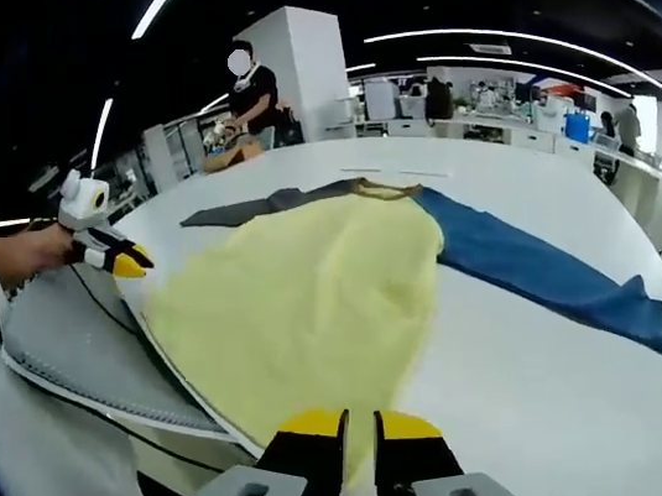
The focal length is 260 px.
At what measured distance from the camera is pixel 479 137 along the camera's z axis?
3.916 m

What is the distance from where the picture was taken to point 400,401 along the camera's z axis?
142mm

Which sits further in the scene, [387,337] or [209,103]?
[209,103]

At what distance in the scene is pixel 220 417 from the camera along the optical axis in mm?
151

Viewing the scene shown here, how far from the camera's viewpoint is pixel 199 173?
1685 millimetres

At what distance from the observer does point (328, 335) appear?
200mm

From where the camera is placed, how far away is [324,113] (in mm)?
2949

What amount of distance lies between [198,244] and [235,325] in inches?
11.08

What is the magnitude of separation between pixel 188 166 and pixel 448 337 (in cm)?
662.2

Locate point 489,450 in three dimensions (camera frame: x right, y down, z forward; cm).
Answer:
(8.9, 11.3, 9.5)

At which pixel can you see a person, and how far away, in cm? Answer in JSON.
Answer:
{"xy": [251, 89], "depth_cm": 147.5}

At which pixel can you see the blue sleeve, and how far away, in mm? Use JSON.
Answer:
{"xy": [542, 269], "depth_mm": 212}

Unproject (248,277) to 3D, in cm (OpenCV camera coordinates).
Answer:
(-9.9, 3.3, 30.1)

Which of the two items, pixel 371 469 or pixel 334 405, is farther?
pixel 334 405

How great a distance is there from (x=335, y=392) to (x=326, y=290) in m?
0.109

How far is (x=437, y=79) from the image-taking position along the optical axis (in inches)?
75.29

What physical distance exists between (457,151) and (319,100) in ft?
8.711

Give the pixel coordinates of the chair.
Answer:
[72,337]

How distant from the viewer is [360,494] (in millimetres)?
94

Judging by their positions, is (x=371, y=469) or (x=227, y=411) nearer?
(x=371, y=469)
